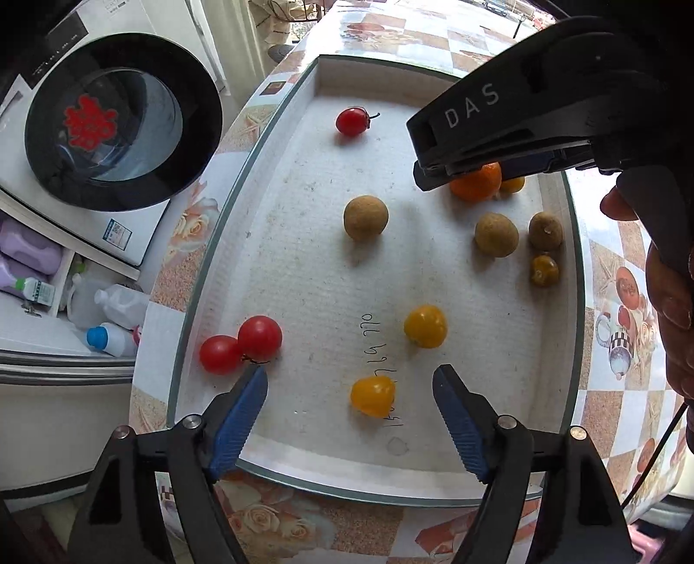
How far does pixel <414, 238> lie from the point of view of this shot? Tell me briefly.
Depth: 15.2 cm.
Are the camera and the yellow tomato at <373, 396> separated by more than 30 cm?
no
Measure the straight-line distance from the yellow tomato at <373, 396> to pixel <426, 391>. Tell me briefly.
approx 3.5 cm
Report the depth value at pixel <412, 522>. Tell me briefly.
Depth: 11.5 cm.
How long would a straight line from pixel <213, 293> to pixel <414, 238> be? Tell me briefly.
Somewhere around 11.8 cm.
